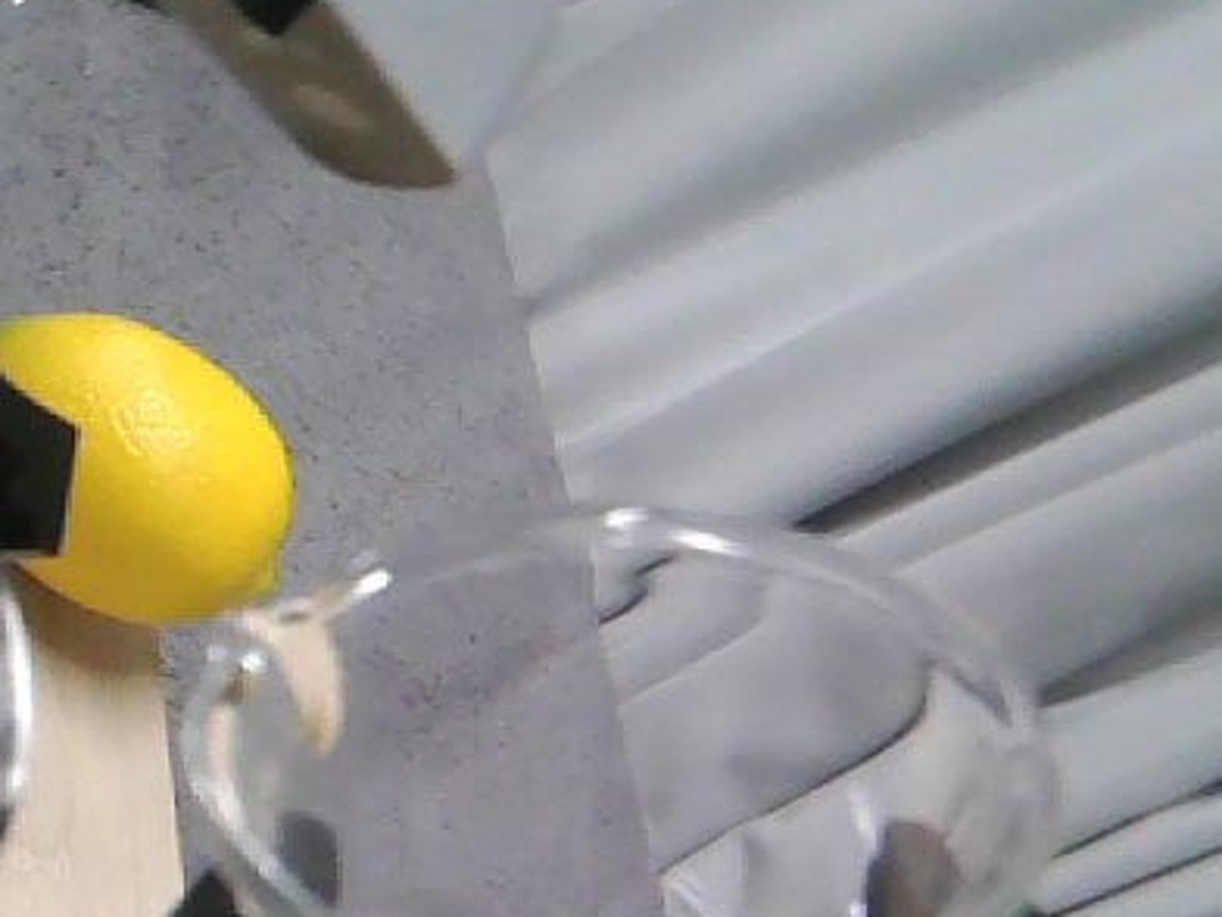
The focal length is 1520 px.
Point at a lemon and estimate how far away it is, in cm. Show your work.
Pixel: (179, 509)
Opposite edges: (116, 316), (176, 619)
Span in the image = √((176 − 116)² + (619 − 316)²) = 309 px
True span ≈ 7.3 cm
Distance = focal length × true span / span in the image = 1520 × 7.3 / 309 = 35.9 cm
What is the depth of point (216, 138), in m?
0.60
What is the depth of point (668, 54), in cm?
82.2
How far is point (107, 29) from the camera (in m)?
0.56
